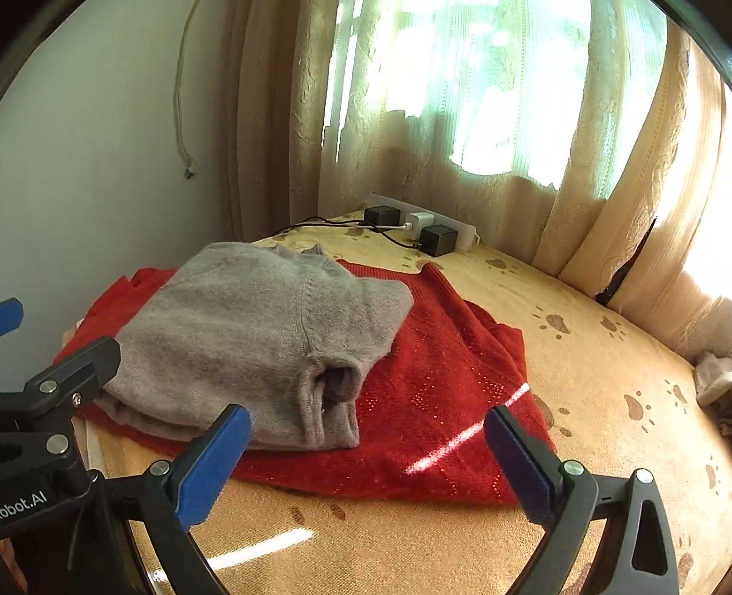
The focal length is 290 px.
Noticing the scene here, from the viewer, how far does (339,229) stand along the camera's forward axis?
525mm

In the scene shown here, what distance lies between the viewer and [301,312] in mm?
199

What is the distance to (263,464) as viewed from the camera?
140 millimetres

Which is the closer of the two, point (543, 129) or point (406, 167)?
point (543, 129)

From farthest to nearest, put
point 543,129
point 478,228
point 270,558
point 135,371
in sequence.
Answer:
point 478,228 → point 543,129 → point 135,371 → point 270,558

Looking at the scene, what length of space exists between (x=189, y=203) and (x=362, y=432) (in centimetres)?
101.0

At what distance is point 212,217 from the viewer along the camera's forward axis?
933mm

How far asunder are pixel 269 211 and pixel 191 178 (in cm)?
32.8

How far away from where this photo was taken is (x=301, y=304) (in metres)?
0.206

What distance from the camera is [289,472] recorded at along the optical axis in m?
0.138

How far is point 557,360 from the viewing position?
10.65 inches

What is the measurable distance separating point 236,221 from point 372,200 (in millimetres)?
592

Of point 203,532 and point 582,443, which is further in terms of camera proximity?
point 582,443

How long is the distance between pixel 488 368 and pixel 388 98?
0.618 m

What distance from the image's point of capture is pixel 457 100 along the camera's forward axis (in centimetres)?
43.7

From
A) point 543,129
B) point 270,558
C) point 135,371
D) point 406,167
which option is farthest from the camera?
point 406,167

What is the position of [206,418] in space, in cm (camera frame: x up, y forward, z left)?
(-6.4, 13.0, 8.7)

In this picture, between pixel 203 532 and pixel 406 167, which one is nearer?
pixel 203 532

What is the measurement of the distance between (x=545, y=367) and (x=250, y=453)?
28.7 centimetres

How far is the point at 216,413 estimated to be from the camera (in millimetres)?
133

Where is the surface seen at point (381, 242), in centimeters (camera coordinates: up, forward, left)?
(9.3, 48.5, -2.6)

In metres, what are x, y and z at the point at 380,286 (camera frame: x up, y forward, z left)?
(0.009, 0.249, -0.013)

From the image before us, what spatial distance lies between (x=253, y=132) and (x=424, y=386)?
2.810 ft
